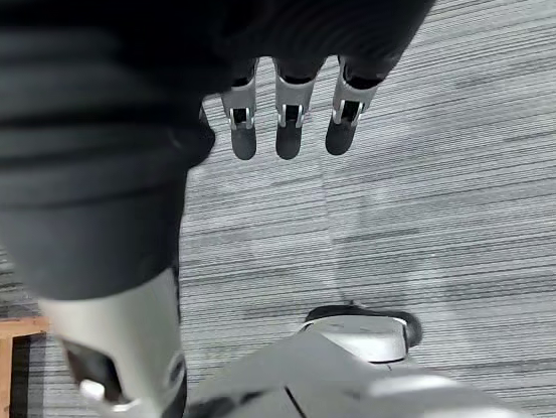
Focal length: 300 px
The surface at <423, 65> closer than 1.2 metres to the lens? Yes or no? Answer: yes
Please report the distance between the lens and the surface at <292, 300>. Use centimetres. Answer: I'd estimate 59.9 centimetres.
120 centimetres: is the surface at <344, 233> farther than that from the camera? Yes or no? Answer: no
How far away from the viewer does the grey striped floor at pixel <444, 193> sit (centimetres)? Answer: It's 58.8 centimetres away.
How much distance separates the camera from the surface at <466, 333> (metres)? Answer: Its depth is about 0.543 metres.
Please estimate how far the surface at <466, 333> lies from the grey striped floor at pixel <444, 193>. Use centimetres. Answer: I get 24.7 centimetres.
